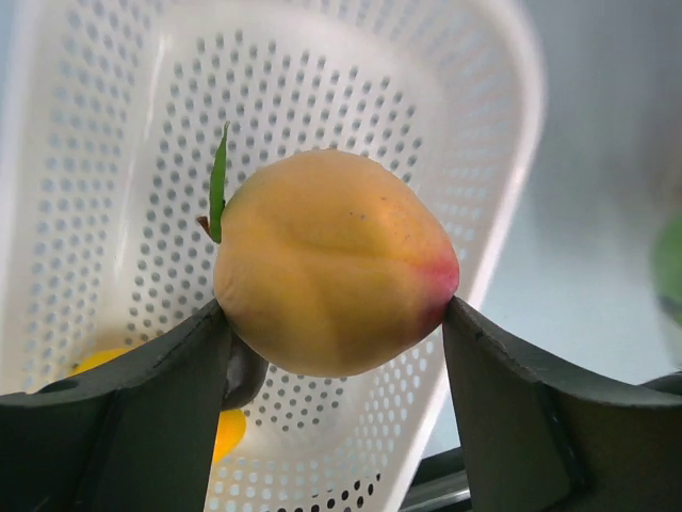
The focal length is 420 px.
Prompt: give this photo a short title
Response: fruit held over a basket

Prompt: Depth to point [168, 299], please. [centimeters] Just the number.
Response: 30

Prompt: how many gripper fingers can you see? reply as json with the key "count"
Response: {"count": 2}

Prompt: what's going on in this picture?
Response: a gripper with dark fingers is holding a peach-like fruit with a green leaf above a white basket full of small holes.

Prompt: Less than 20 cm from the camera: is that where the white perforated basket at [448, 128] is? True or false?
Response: false

